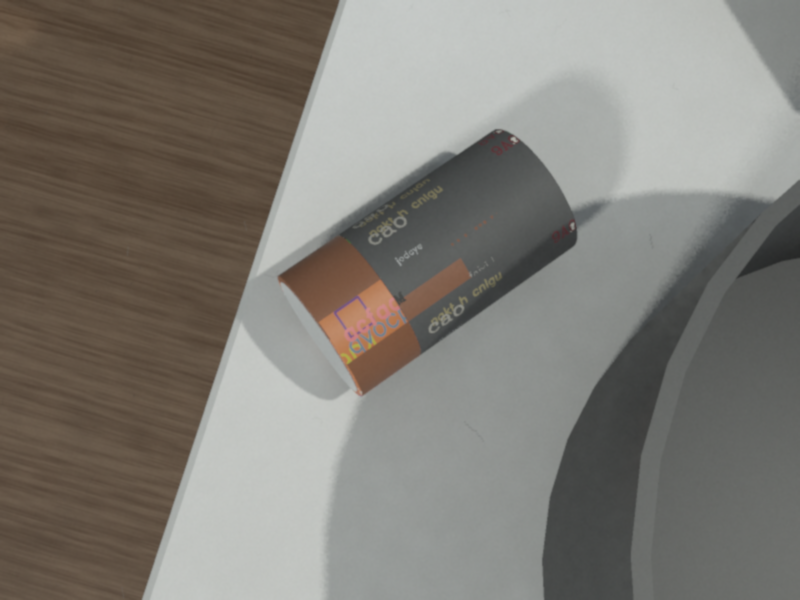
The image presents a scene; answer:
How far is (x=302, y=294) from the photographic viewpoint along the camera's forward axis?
0.238 metres

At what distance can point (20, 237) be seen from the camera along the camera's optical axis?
3.705 ft

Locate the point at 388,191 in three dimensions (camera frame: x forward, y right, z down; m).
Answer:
(0.277, -0.003, -0.027)

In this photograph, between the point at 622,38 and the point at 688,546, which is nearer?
the point at 688,546

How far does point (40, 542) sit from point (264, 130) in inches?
18.27

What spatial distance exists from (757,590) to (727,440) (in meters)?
0.034

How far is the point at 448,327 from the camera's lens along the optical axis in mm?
248

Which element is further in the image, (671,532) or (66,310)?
(66,310)

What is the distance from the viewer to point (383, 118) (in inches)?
11.09

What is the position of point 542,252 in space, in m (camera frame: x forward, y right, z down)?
(0.250, 0.032, -0.011)

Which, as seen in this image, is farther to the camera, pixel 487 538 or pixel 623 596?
pixel 487 538

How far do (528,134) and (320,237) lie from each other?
0.059 metres

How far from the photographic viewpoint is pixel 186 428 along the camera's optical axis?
1092mm

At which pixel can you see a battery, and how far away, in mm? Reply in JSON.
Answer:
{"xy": [430, 259], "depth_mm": 240}

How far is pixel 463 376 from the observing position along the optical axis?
0.267 m

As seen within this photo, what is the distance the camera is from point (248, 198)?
3.769ft

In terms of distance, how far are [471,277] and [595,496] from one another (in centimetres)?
6.1

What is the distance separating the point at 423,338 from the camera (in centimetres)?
24.5
